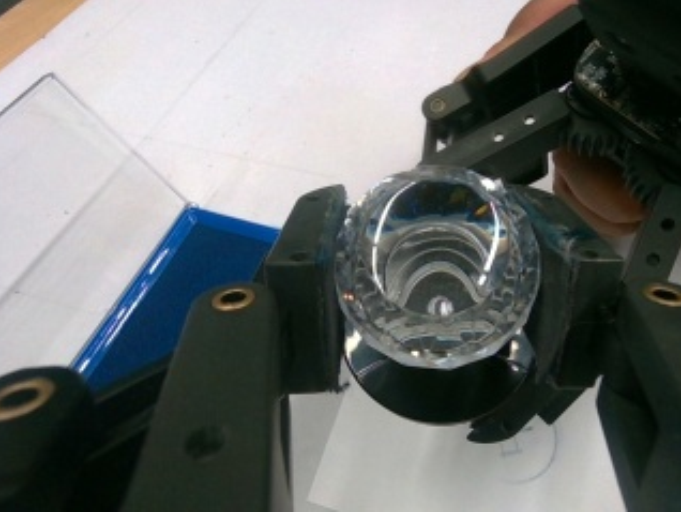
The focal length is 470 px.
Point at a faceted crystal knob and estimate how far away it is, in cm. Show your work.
Position in the image: (435, 260)
Endpoints: (437, 168), (437, 367)
Span in the image = 367 - 168 = 199 px
Physical span ≈ 4.1 cm
Distance from the camera = focal length * physical span / span in the image = 470 * 4.1 / 199 = 9.7 cm
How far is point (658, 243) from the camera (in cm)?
11.8
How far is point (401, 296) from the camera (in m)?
0.094
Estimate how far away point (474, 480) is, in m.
0.187
